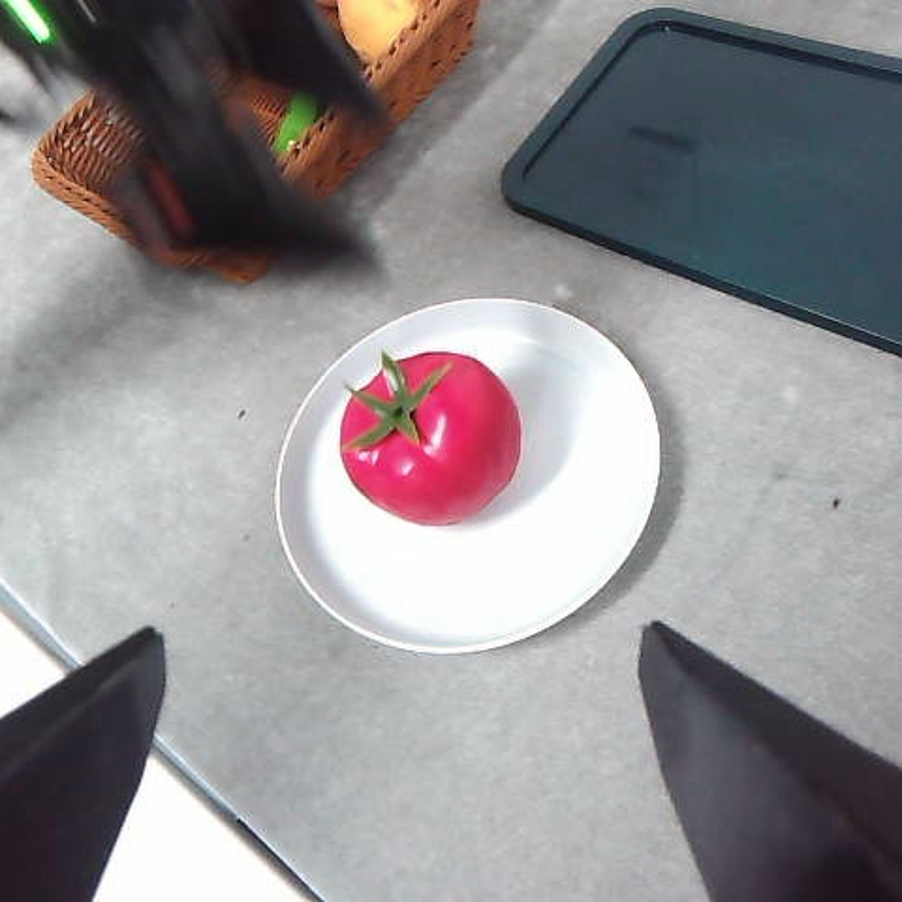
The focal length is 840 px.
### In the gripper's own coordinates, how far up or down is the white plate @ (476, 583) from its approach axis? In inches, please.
down 4.8 inches

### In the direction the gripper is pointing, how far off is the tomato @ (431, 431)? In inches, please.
8.9 inches

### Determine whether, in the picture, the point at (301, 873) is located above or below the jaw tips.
below

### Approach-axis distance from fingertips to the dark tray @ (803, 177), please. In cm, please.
34.3 centimetres

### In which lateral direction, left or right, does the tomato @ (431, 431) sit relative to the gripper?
right

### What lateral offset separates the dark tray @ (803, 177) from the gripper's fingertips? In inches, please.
right 7.9 inches

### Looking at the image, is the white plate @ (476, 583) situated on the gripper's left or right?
right

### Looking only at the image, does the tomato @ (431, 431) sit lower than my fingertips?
no

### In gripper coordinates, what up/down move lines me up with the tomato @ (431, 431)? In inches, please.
down 1.9 inches

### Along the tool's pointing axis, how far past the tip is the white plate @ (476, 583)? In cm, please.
23.0 centimetres

